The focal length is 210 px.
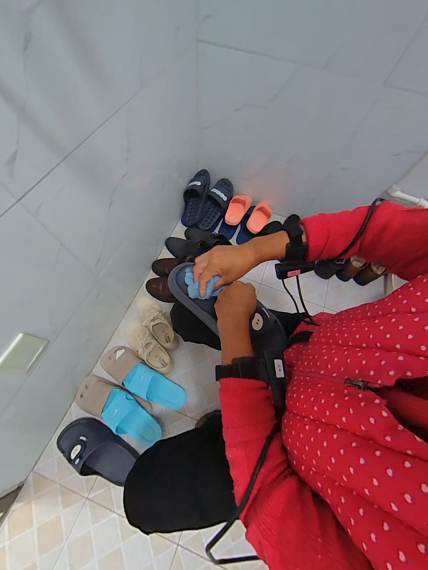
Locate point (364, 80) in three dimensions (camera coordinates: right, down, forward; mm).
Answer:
(521, -707, 723)

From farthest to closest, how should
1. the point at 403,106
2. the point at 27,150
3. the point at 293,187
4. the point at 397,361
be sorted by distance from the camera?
the point at 293,187, the point at 403,106, the point at 27,150, the point at 397,361

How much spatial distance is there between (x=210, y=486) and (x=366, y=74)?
1.264m

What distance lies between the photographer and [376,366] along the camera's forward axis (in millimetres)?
177

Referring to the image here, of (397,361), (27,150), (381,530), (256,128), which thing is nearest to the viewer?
(381,530)

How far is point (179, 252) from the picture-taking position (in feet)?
3.214

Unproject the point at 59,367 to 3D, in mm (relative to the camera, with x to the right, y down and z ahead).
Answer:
(-521, 278, 703)

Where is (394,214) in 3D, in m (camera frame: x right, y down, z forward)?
(0.274, -0.107, 0.317)

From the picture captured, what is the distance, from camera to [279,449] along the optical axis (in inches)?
9.69

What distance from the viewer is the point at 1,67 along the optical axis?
27.9cm

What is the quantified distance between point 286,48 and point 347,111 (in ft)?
1.099

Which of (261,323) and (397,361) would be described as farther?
(261,323)

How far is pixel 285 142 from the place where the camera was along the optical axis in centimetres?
98.1

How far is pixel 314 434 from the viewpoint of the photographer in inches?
7.68

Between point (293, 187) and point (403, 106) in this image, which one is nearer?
point (403, 106)

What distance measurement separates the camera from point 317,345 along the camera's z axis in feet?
0.901

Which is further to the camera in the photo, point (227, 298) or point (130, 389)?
point (130, 389)

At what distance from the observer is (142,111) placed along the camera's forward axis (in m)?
0.903

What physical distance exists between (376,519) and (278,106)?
43.60 inches

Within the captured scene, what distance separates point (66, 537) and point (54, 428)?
29.4 cm

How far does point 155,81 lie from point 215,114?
26.0 centimetres

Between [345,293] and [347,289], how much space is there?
0.027 m

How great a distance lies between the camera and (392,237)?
11.58 inches
